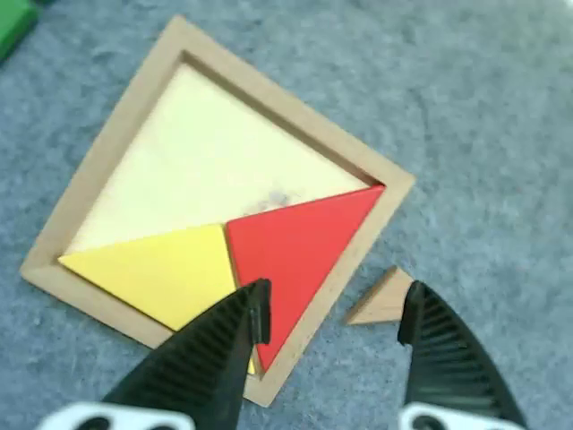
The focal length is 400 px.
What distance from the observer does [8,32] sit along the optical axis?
0.153 m

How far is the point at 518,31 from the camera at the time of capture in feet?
0.581

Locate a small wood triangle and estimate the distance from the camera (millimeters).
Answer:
(380, 300), 175 millimeters

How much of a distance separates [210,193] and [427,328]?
106 millimetres

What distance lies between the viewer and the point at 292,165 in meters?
0.173

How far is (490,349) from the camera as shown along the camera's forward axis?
0.190 meters

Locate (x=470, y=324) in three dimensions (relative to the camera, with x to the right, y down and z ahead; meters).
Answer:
(0.081, 0.051, 0.188)

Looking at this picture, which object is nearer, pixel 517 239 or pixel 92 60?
pixel 92 60

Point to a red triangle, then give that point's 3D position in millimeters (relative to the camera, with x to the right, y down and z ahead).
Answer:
[305, 236], at (4, 9, 170)

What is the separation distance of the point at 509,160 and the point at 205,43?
0.141 meters

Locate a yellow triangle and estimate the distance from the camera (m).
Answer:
[152,270], 0.168 m

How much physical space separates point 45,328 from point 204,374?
0.129 metres

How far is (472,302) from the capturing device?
0.614 feet

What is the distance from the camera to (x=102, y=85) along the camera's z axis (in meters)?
0.167

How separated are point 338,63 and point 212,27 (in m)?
0.055

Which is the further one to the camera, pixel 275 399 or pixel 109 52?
pixel 275 399

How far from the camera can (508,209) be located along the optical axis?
185mm

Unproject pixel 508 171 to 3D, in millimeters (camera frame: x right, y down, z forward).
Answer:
(96, -20, 183)

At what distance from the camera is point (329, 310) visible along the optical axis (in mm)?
183
